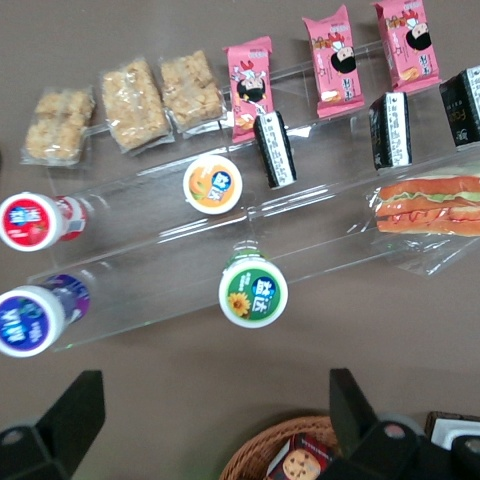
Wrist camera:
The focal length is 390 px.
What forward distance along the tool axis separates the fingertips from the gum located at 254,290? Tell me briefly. 15.0 cm from the fingertips.
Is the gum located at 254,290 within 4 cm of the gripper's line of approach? Yes
